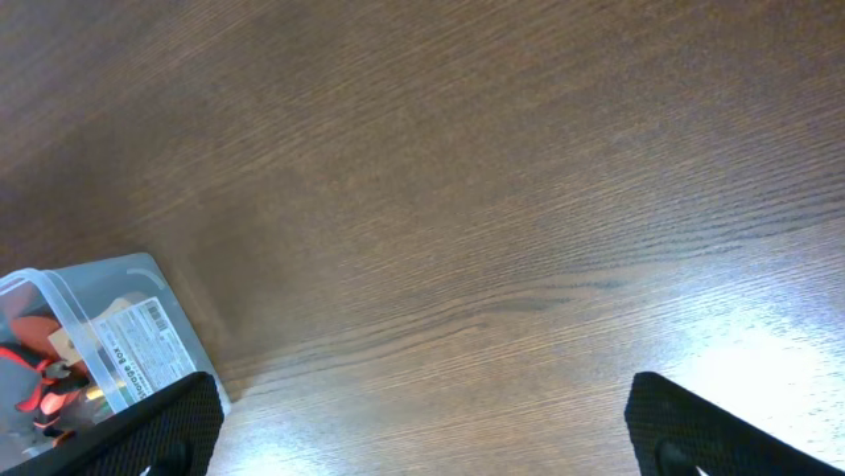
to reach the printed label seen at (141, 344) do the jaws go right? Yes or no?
no
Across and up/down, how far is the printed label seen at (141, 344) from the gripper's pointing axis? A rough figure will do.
8 inches left, 5 inches down
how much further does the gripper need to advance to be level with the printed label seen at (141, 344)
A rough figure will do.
7 inches
